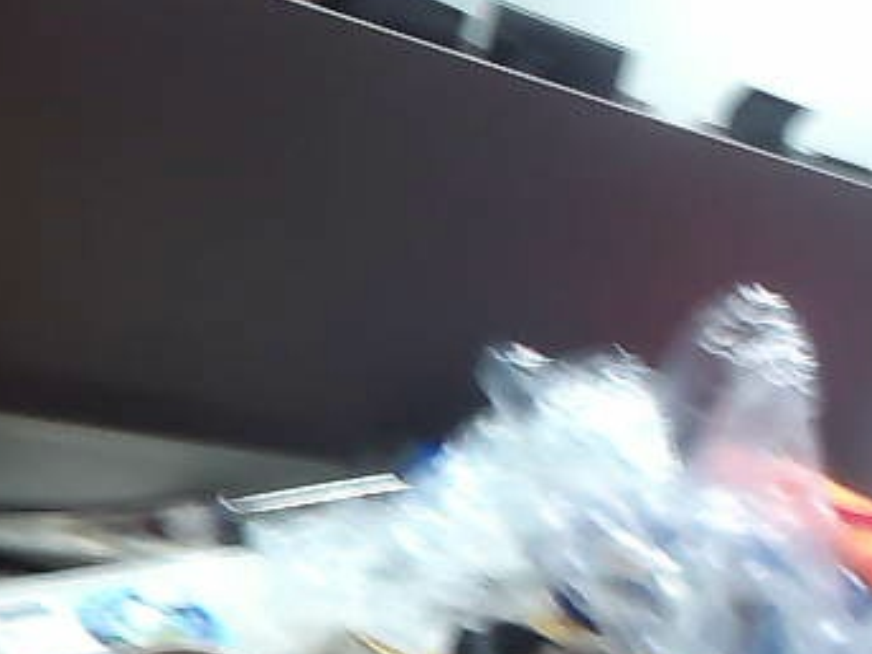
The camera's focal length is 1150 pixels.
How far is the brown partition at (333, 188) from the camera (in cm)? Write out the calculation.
Actual span ~ 29.4 cm
Edge pixels: (250, 447), (383, 33)
Apparent span = sqrt((383 - 250)**2 + (447 - 33)**2) = 435 px
Depth = focal length * actual span / apparent span = 1150 * 29.4 / 435 = 77.7 cm
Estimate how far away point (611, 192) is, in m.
0.839
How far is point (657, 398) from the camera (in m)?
0.658
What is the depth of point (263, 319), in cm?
76.9
